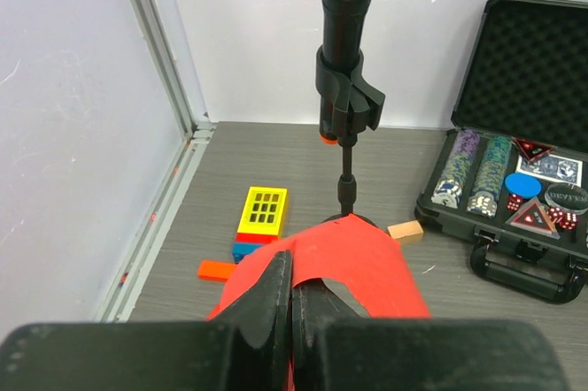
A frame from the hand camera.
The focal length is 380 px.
Using pixel coordinates with the origin at the top-left corner, does the small yellow block at pixel (x=406, y=232) have a larger x value than the yellow-topped toy block at pixel (x=265, y=210)? yes
Suppose the camera were aimed squarely at the small yellow block at pixel (x=406, y=232). Which way, left or right, should it pan to center the yellow-topped toy block at pixel (x=265, y=210)? left
Taking x to grow rightward, would the offset dx = x_centre - x_object for the poker chip case at pixel (x=567, y=86) be positive or negative? negative
